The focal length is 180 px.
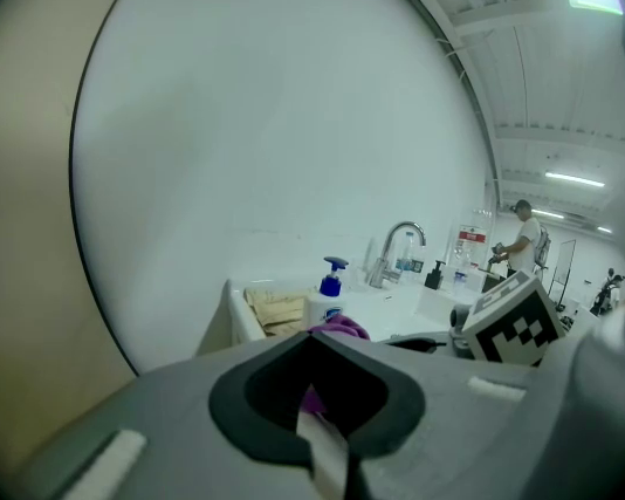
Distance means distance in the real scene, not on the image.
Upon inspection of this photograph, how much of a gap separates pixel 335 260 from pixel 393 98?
780 millimetres

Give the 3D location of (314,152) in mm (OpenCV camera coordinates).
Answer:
(6, -267, 445)

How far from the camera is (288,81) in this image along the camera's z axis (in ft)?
1.15

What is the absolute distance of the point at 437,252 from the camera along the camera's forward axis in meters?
1.09

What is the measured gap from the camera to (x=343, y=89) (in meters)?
0.44

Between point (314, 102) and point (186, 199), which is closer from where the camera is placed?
point (186, 199)

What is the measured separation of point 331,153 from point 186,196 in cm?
39.9

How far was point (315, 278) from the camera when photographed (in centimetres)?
53.5

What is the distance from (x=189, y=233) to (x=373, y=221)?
588mm

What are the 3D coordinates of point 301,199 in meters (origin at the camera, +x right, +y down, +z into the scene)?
(-0.030, -0.136, 0.462)

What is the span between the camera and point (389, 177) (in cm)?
63.5

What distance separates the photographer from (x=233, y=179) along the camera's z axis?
1.169ft

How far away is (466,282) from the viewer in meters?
0.69

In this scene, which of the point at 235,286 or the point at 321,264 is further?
the point at 321,264

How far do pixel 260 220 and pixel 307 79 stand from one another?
42.4 cm

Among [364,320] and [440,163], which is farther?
[440,163]

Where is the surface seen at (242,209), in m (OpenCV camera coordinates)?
(-0.161, -0.095, 0.385)

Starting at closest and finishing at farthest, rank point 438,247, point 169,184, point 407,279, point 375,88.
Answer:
point 169,184
point 375,88
point 407,279
point 438,247

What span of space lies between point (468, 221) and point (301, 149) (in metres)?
1.43

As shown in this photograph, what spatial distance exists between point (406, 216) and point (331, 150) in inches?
19.49

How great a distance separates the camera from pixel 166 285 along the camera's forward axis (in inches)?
12.68

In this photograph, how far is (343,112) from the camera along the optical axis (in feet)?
1.51

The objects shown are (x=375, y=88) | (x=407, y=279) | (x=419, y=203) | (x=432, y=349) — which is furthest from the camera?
(x=419, y=203)
